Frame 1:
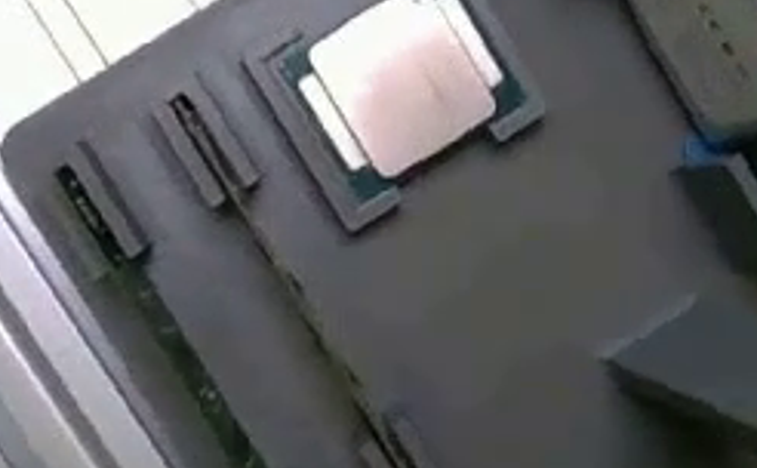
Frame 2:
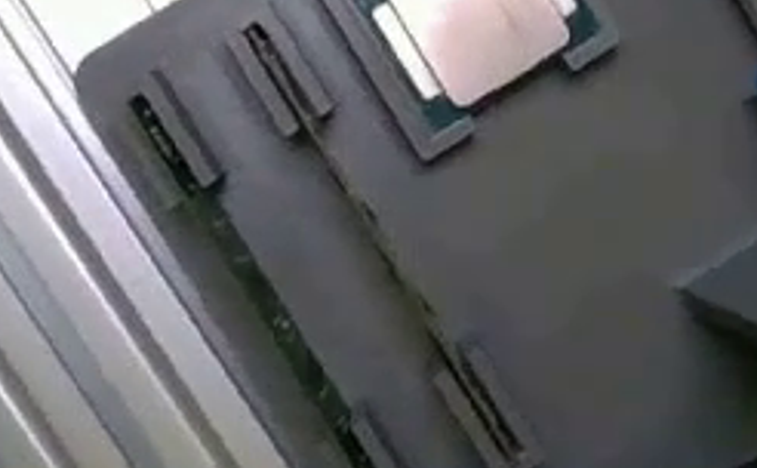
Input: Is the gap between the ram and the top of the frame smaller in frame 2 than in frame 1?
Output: yes
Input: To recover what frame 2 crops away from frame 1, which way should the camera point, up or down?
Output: up
